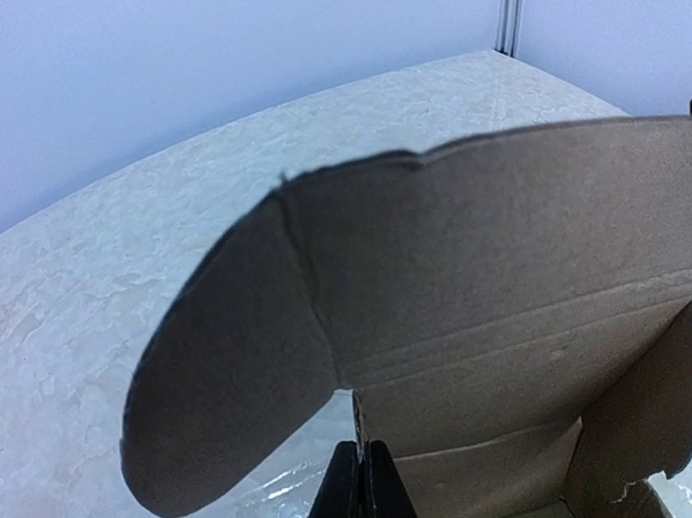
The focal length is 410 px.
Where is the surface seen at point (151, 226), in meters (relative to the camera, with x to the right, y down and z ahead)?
(-0.186, -0.031, 0.360)

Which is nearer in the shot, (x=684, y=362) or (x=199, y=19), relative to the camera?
(x=684, y=362)

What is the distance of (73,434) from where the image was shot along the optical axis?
0.22m

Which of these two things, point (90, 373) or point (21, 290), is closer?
point (90, 373)

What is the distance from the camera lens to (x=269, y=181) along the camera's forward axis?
0.39 m

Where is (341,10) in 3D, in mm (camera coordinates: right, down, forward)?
(-8, -338, 485)

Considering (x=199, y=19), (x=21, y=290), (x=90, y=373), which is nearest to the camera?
(x=90, y=373)

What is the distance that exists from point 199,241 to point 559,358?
1.003ft

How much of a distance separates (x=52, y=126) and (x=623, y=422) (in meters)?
0.56

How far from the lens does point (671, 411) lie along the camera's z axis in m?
0.10

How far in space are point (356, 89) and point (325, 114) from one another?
85 mm

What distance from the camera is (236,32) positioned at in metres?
0.43

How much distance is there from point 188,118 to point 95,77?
0.443 ft

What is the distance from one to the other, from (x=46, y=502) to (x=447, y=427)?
0.26 m

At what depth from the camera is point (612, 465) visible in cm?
13.0

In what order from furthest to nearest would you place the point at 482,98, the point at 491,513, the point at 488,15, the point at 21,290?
the point at 488,15 > the point at 482,98 > the point at 21,290 > the point at 491,513

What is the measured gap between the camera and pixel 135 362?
0.26 m

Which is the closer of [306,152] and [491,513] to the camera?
[491,513]

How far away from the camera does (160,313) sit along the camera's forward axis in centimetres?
29.0

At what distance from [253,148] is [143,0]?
219mm

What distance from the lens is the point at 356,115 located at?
1.551ft

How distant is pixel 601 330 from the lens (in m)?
0.10

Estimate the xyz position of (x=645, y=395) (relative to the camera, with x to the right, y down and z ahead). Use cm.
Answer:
(10.5, 4.9, 11.2)
